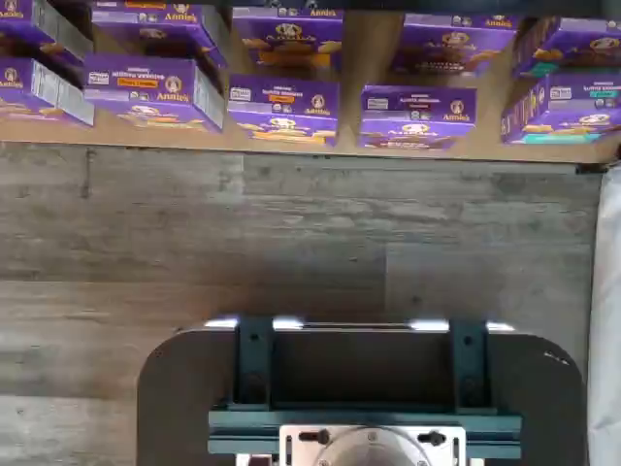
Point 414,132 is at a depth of 30.6 in.
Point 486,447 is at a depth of 23.9 in.
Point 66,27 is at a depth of 32.8 in.
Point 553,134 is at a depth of 33.2 in.
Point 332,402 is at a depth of 25.3 in.
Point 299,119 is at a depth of 29.3 in.
